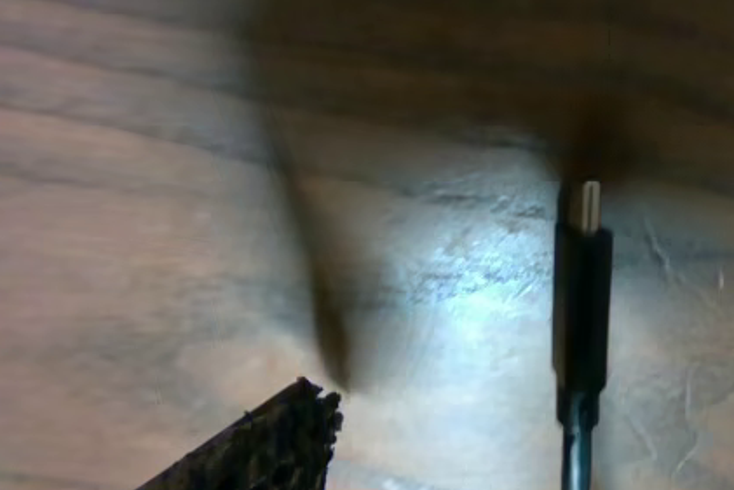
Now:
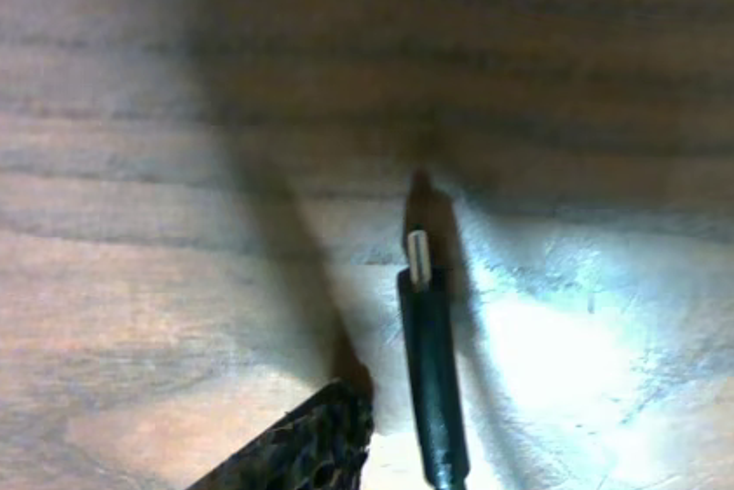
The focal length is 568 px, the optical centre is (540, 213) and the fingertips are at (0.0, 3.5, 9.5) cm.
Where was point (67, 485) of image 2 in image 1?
[160, 414]
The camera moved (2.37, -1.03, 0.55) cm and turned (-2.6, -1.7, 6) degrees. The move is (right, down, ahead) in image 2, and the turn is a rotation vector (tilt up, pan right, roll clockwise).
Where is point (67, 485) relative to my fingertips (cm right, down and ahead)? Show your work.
In image 1: (160, 414)
Lens distortion: small
Without the rotation = (160, 414) rotated by (2.6, 1.7, -6) degrees = (211, 418)
Shift in x = 211 - 67 = 144 px
Pixels from centre = 211 - 540 = -329 px
Depth = (focal length * move right - pixels from centre * move ahead) / shift = (568 * 2.37 - (-329) * 0.55) / 144 = (1346.16 - (-180.95)) / 144 = 1527.11 / 144 = 10.6 cm
Right of the camera = (x - centre x) * depth / focal length = (67 - 540) * 10.6 / 568 = -8.8 cm
Down from the camera = (y - centre y) * depth / focal length = (485 - 213) * 10.6 / 568 = 5.1 cm
From the fingertips = (right, down, depth) - fingertips = (-8.8, 5.1, 10.6) - (0.0, 3.5, 9.5) = (-8.8, 1.6, 1.1) cm
Would the fingertips close on that exact spot? no
